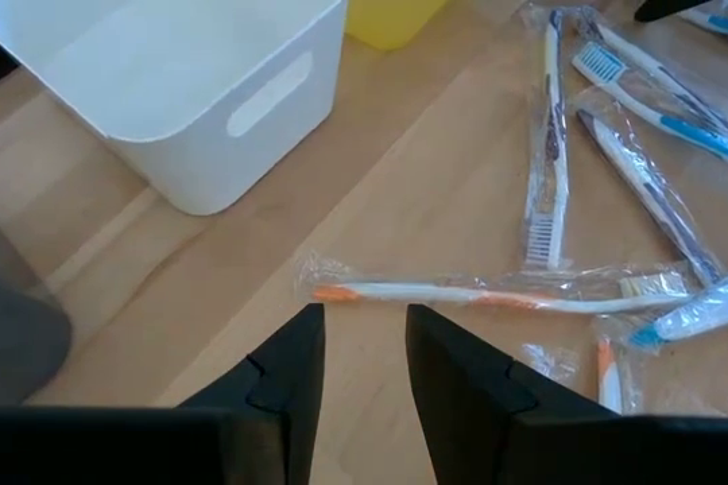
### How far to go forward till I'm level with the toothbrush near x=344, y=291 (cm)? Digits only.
10.2

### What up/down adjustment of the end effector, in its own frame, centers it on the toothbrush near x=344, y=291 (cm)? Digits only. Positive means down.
4.1

